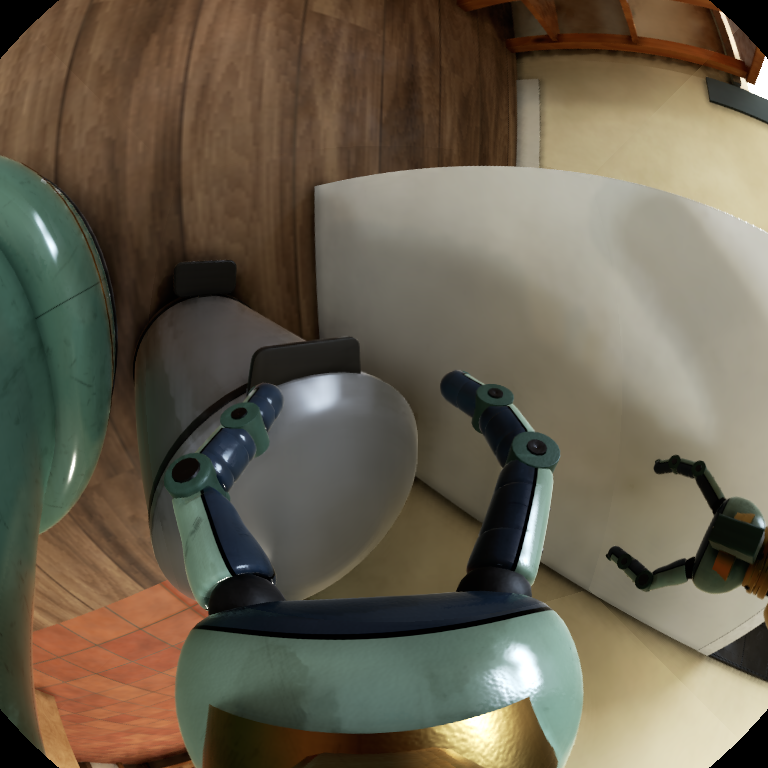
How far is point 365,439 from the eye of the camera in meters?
0.19

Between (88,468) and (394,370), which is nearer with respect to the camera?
(88,468)

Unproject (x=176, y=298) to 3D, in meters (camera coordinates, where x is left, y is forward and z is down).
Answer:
(0.313, 0.371, -0.129)

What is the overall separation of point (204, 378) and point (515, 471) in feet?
0.63

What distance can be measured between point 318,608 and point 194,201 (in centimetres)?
49.6

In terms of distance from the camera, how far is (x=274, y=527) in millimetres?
157

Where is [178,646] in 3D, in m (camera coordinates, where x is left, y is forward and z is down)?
(0.705, 0.584, 0.901)

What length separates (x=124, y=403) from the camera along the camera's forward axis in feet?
1.18

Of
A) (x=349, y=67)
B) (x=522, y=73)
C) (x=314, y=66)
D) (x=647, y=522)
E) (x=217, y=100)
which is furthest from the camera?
(x=522, y=73)

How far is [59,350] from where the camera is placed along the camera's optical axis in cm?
16.2

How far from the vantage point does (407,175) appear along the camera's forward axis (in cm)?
30.7

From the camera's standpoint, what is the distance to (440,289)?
339 millimetres

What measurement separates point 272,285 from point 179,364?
31.4cm

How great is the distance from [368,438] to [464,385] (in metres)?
0.12

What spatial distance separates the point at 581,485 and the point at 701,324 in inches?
8.22

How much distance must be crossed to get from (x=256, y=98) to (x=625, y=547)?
803 mm

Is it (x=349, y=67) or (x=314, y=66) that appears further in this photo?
(x=349, y=67)

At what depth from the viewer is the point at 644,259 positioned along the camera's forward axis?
16.6 centimetres

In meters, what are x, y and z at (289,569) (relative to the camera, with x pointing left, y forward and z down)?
(0.066, 0.177, 0.129)

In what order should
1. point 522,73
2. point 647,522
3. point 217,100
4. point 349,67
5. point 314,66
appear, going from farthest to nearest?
point 522,73 → point 349,67 → point 314,66 → point 217,100 → point 647,522

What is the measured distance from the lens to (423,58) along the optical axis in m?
0.41

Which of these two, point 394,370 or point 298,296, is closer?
point 394,370

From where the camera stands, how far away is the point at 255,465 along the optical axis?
144 mm
